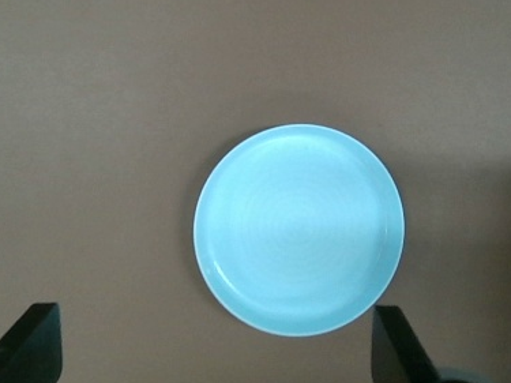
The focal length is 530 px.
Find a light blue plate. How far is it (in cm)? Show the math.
Location: (297, 224)
Endpoints: (299, 124), (299, 335)
Apparent size = 335 - 124 = 211 px
Real size: about 18.7 cm
Depth = focal length * real size / apparent size = 530 * 18.7 / 211 = 47.0 cm
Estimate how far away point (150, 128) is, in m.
0.470
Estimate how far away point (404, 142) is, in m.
0.488
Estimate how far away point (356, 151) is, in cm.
47.1
